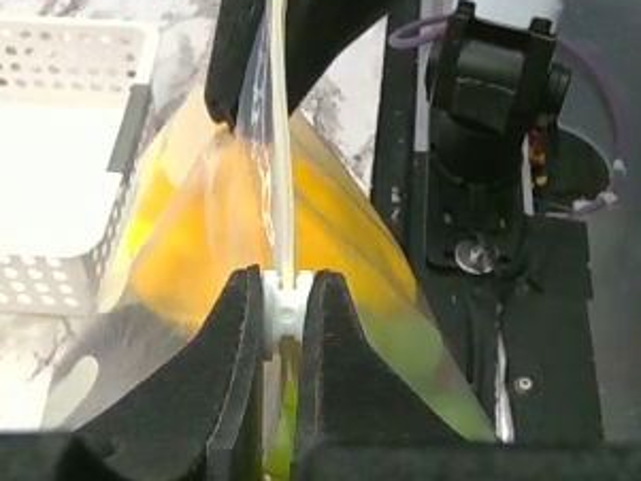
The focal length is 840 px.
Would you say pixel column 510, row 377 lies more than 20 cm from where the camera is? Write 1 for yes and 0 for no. 1
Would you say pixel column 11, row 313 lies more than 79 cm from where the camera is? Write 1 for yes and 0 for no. 0
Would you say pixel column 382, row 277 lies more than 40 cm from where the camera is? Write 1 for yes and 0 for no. 0
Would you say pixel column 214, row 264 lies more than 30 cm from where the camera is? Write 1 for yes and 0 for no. 0
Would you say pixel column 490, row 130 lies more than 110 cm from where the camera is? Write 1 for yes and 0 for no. 0
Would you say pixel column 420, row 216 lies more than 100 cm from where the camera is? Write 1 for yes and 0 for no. 0
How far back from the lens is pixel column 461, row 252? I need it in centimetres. 57.7
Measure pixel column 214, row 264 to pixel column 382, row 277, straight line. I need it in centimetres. 5.1
